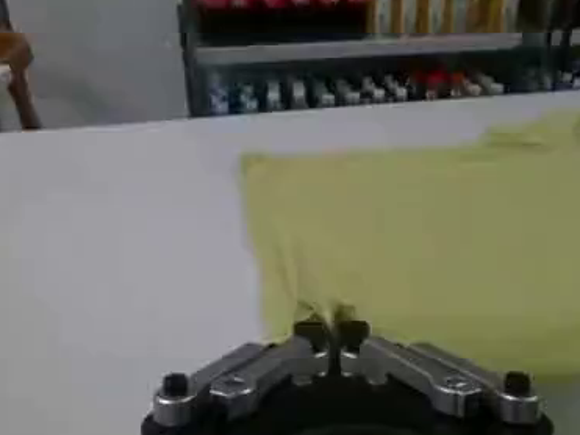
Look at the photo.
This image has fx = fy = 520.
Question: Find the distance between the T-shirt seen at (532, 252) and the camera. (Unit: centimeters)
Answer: about 38.0 cm

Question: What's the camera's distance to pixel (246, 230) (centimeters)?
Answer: about 42.3 cm

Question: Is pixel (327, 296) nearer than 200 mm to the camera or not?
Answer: no

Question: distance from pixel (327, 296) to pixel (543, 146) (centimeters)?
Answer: about 35.2 cm

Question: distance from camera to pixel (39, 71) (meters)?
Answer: about 1.842 m

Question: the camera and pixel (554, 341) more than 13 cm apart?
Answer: yes

